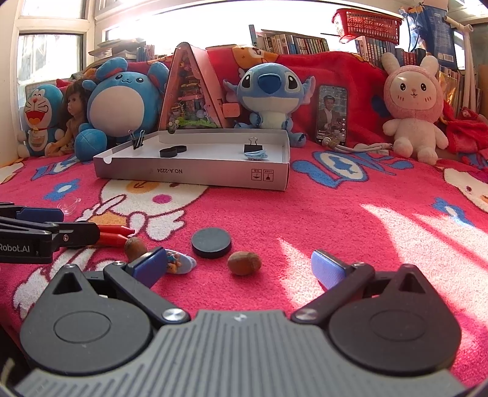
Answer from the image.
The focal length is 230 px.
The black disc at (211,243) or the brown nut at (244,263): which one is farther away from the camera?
The black disc.
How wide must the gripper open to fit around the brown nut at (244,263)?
2.5 cm.
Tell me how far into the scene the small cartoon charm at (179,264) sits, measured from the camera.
15.4 cm.
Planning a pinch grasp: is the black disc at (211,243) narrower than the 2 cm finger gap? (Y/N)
N.
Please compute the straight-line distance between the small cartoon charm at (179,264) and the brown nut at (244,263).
4.7 cm.
